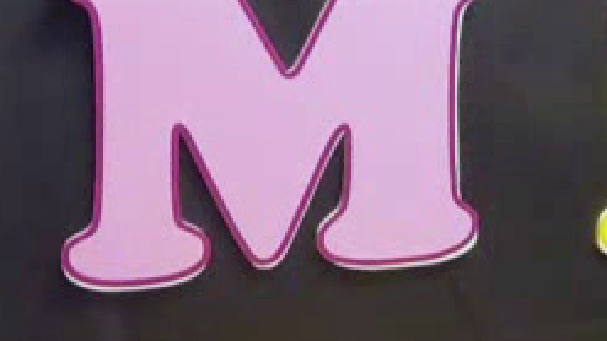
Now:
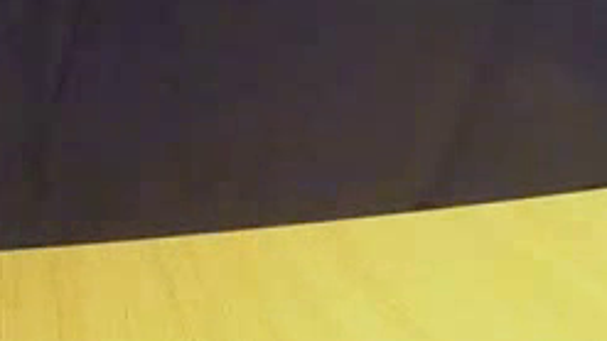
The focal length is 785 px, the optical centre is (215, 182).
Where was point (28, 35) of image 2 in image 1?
out of view
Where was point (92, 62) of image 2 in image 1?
out of view
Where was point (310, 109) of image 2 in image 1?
out of view
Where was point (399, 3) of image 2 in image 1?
out of view
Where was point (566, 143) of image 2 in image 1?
out of view
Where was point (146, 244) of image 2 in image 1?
out of view
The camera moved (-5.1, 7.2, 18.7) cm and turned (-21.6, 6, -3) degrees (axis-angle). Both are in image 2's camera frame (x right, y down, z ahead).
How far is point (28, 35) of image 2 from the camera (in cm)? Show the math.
Same point in image 1: out of view, so can't triangulate
Depth by eye ≈ 48.5 cm
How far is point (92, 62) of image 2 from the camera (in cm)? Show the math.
Same point in image 1: out of view, so can't triangulate
Depth by eye ≈ 50.9 cm
